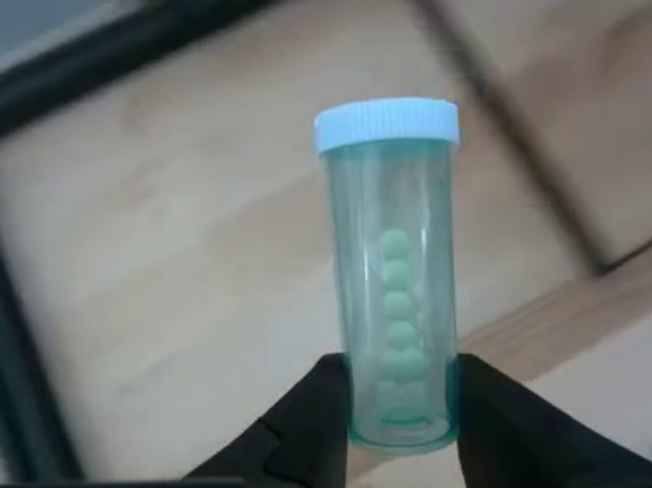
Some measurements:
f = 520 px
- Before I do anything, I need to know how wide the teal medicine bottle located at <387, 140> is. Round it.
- approximately 2 cm
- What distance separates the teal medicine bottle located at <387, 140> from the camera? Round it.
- approximately 9 cm
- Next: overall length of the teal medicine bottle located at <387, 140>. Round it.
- approximately 6 cm
